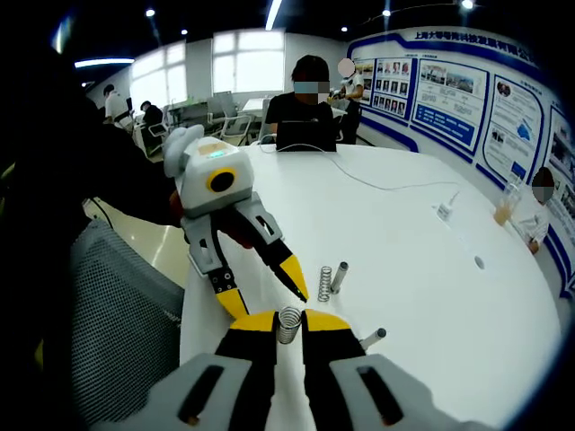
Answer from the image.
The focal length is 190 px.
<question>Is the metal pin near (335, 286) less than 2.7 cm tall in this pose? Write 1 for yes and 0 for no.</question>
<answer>0</answer>
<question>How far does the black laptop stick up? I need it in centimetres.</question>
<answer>I'd say 10.0 cm.</answer>
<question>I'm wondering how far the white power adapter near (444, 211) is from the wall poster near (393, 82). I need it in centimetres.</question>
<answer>approx 323.7 cm</answer>
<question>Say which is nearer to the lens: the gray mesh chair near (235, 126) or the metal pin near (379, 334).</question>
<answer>The metal pin is closest.</answer>
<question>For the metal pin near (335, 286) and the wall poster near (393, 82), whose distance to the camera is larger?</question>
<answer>I'd go with the wall poster.</answer>
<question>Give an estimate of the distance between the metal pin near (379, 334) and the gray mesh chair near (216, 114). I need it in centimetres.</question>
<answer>About 413.5 cm.</answer>
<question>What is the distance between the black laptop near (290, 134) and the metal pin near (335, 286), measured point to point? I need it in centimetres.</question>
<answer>Just about 54.2 cm.</answer>
